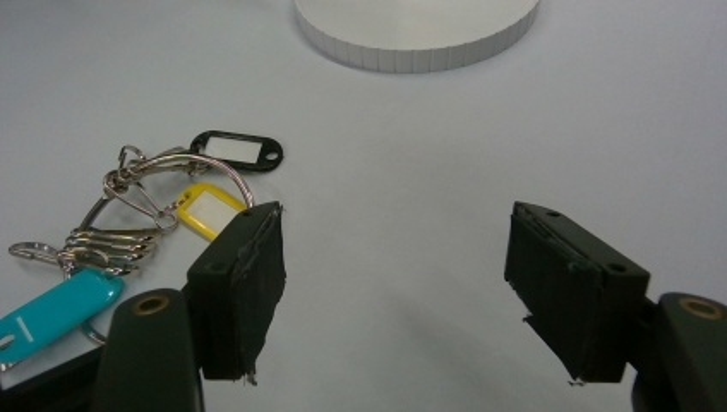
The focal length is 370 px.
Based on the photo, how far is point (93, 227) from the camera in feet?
0.597

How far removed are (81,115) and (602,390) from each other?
301 millimetres

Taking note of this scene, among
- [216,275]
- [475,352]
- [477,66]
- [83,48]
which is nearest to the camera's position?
[216,275]

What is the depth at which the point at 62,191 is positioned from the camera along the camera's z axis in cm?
19.7

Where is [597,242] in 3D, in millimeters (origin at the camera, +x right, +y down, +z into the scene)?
(48, 8, 75)

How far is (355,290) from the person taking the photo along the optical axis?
0.507ft

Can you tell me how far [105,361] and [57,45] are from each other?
1.060 ft

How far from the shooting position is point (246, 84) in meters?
0.230

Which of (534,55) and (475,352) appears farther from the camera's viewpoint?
(534,55)

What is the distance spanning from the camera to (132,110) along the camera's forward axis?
0.227 metres

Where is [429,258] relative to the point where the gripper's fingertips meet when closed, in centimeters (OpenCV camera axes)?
(2.0, 1.6, 4.7)

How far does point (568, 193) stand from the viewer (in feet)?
0.559

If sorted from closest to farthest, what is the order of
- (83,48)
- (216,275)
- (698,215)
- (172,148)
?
(216,275)
(698,215)
(172,148)
(83,48)

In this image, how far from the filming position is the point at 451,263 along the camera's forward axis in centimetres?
15.7

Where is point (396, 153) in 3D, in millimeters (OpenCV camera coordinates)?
(17, -27, 191)

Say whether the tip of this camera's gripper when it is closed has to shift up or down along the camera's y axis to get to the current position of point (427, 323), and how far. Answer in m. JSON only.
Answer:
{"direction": "down", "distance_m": 0.039}

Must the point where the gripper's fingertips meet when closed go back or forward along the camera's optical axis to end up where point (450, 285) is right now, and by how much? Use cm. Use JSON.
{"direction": "forward", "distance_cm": 4.0}

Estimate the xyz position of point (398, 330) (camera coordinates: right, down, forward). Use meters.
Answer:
(0.014, 0.048, 0.145)

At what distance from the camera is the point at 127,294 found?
162mm

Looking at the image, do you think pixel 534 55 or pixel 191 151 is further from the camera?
pixel 534 55

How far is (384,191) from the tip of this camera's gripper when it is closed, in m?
0.068

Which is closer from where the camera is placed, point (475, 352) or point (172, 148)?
point (475, 352)

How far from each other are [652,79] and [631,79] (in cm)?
1.0

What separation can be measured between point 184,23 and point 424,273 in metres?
0.257

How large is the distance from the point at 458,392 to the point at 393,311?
1.44 inches

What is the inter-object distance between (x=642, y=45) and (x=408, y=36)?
138 millimetres

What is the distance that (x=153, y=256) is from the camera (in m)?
0.171
